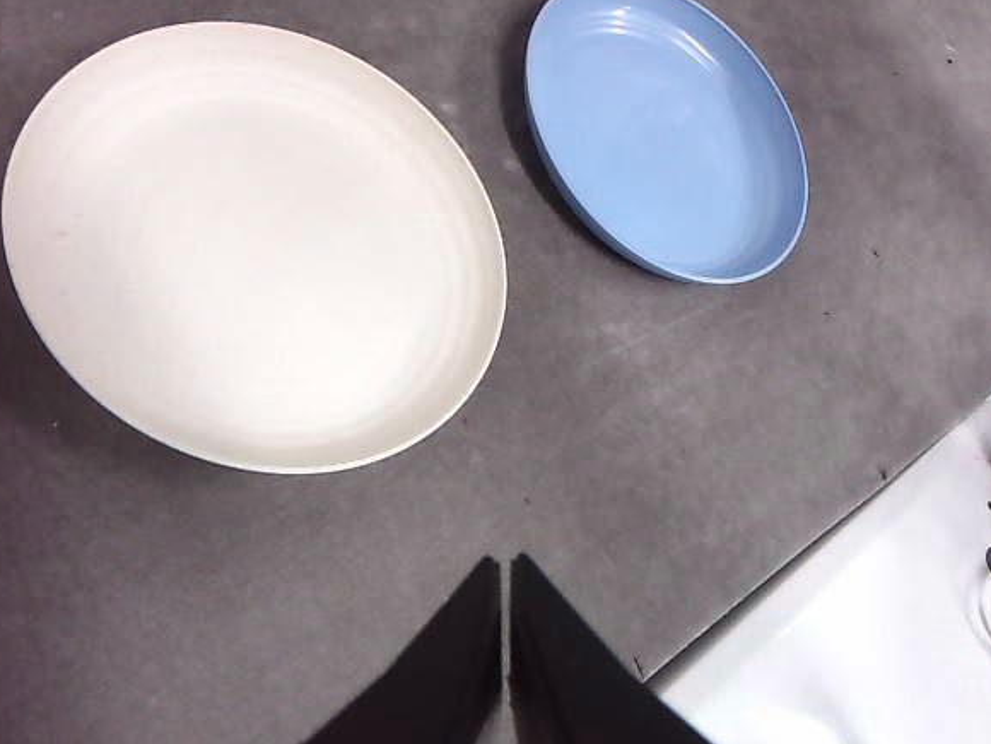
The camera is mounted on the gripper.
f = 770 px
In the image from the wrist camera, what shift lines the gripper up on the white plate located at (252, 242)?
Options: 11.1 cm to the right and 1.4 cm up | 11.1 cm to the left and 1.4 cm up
11.1 cm to the left and 1.4 cm up
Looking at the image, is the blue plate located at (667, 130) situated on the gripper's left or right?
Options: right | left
right
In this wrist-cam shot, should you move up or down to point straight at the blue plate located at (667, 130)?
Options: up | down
up
